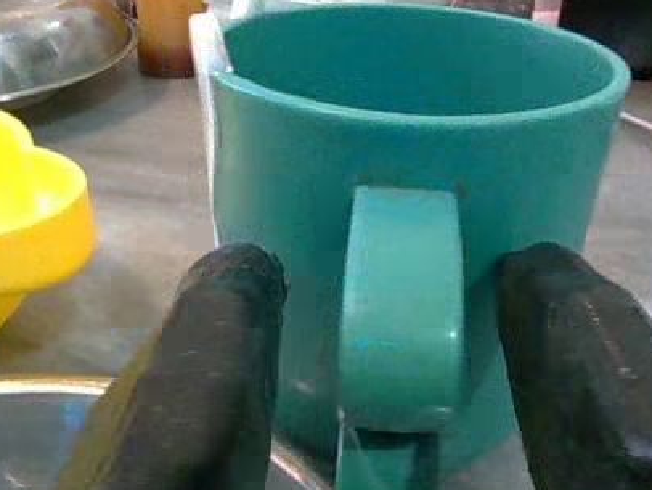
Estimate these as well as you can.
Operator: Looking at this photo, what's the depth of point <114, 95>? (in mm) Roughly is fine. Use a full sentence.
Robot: The camera's distance to point <114, 95> comes out to 387 mm.
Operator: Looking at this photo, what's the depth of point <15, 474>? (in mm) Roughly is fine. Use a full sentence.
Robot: The camera's distance to point <15, 474> comes out to 139 mm.
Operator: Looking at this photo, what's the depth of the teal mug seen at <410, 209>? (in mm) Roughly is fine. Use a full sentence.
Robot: The camera's distance to the teal mug seen at <410, 209> comes out to 92 mm.
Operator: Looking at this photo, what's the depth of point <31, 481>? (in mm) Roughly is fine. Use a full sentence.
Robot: The camera's distance to point <31, 481> comes out to 139 mm.
